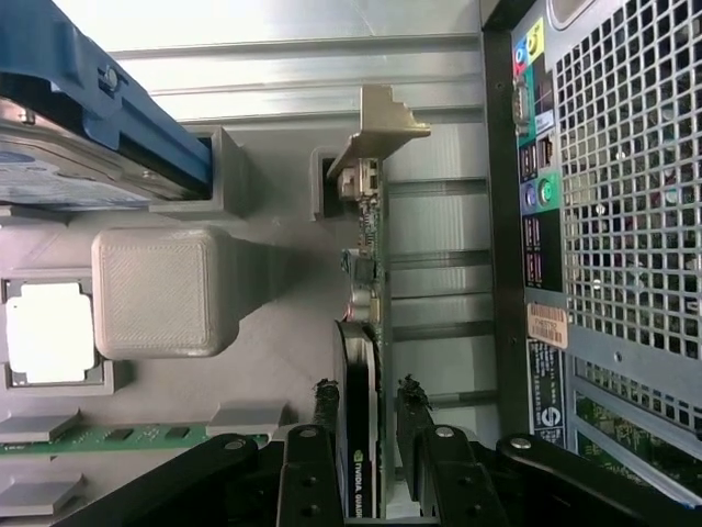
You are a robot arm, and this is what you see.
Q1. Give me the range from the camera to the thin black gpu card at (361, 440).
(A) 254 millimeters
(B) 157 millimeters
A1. B

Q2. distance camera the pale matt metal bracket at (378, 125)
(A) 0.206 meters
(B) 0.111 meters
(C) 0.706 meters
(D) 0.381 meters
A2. B

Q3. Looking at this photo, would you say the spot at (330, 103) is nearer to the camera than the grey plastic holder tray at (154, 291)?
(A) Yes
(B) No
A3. B

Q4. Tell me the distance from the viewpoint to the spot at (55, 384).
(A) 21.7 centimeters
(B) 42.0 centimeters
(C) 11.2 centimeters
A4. A

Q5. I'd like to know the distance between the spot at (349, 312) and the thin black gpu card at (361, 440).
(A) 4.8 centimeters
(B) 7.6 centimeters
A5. A

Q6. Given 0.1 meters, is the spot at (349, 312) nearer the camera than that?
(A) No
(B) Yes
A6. A

